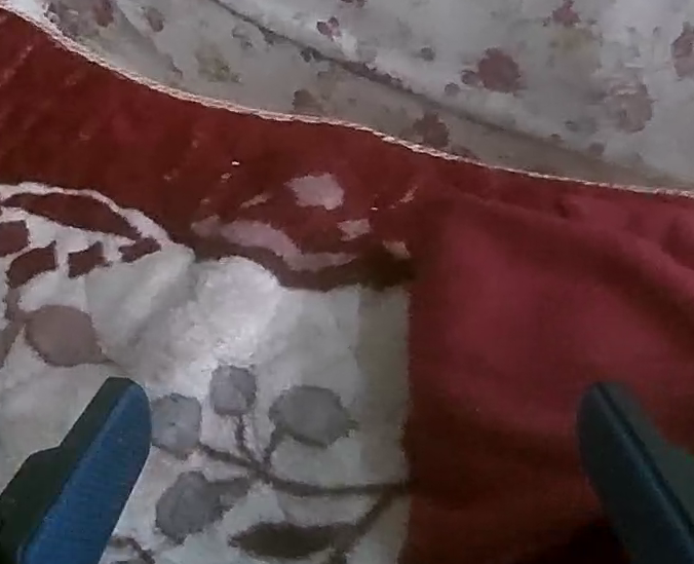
<question>depth from camera for the surface at (x=676, y=219)
Roughly is fine.</question>
<answer>About 11 inches.</answer>
<question>Checking: how far is the surface at (x=469, y=212) from my camera right now? Roughly is fine.</question>
<answer>Depth: 9 inches.</answer>
<question>I'm trying to figure out how much farther back the surface at (x=505, y=255) is than the surface at (x=107, y=453). Any idea? Roughly is fine.</question>
<answer>Around 5 inches, I think.</answer>
<question>What's the range from the camera to the surface at (x=665, y=385)? Roughly is fine.</question>
<answer>Approximately 7 inches.</answer>
<question>Are the camera and the surface at (x=575, y=472) separated by more than 10 inches?</question>
<answer>no</answer>
<question>How much is the distance from the surface at (x=676, y=219) to the surface at (x=400, y=429)? Roughly is fine.</question>
<answer>About 7 inches.</answer>
